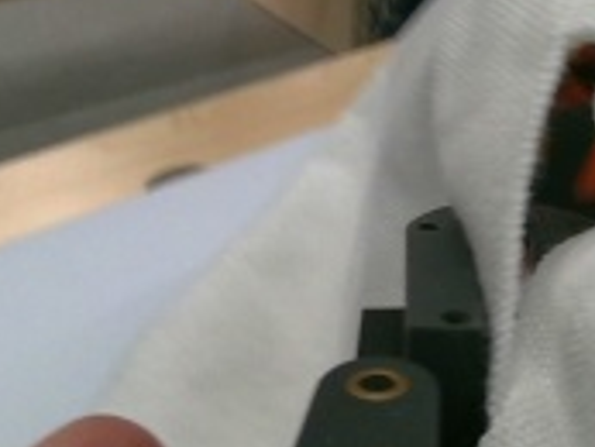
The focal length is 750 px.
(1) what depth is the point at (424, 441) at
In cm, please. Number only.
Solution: 6.4
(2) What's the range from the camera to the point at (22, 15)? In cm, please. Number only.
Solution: 225.8
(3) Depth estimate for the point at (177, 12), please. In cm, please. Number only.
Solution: 229.1
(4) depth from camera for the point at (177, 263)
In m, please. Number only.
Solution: 0.375
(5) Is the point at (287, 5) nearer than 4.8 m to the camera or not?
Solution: yep
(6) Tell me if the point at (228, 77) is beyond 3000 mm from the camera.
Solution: nope
